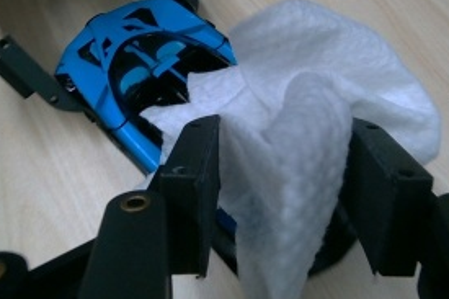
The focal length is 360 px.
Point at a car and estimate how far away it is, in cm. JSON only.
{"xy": [147, 43], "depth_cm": 15.3}
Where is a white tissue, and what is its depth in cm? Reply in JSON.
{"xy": [335, 64], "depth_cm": 9.5}
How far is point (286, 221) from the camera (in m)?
0.077
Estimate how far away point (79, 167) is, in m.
0.154
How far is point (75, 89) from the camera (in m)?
0.145
